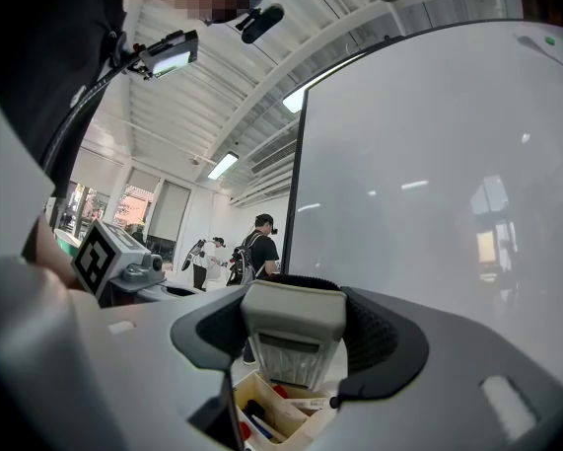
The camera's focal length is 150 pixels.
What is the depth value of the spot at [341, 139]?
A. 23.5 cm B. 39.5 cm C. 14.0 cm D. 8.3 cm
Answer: A
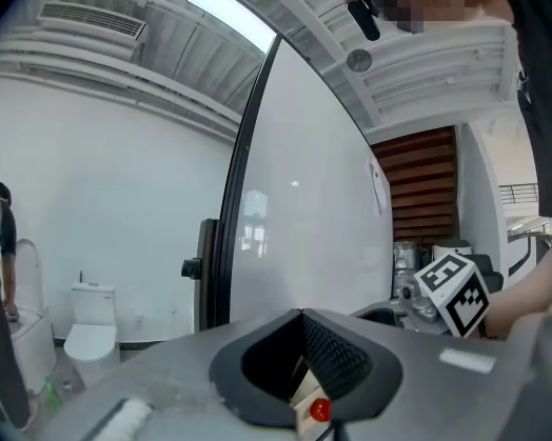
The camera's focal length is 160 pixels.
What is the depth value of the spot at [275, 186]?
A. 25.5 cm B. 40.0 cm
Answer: A
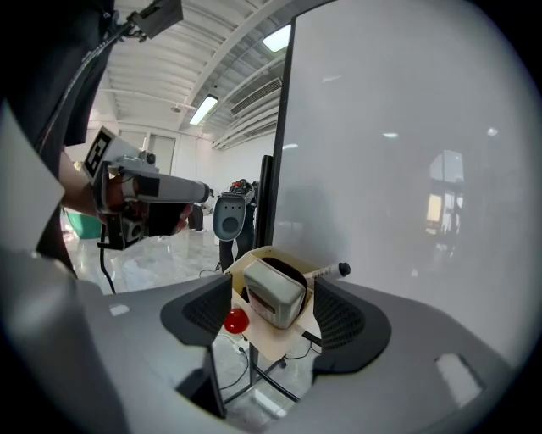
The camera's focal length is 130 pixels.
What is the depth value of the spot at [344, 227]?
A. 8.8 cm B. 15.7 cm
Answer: B
